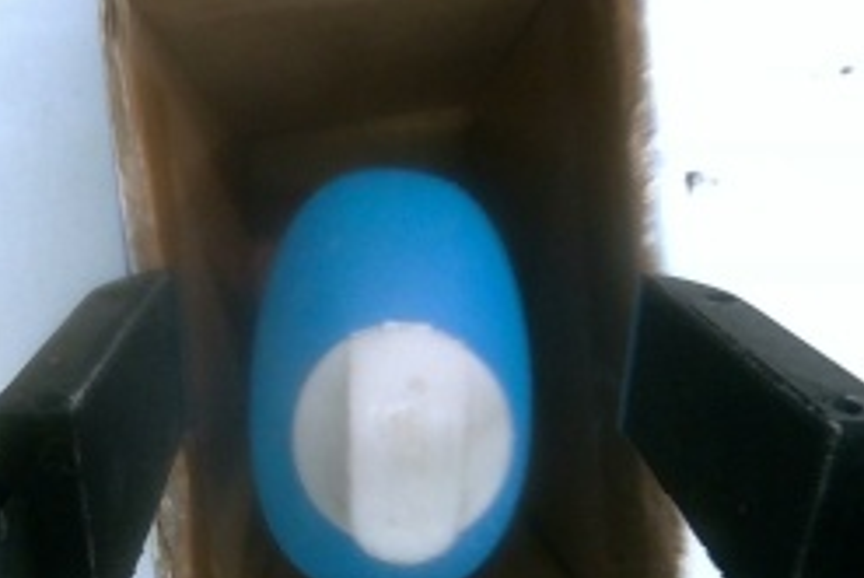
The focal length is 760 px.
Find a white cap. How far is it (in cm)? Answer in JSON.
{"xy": [400, 429], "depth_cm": 11.2}
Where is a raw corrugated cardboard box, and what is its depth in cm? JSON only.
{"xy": [362, 22], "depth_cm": 17.0}
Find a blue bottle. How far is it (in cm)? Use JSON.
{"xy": [390, 383], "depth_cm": 11.3}
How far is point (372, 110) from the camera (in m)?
0.27
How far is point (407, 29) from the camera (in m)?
0.18
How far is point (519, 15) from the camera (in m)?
0.18
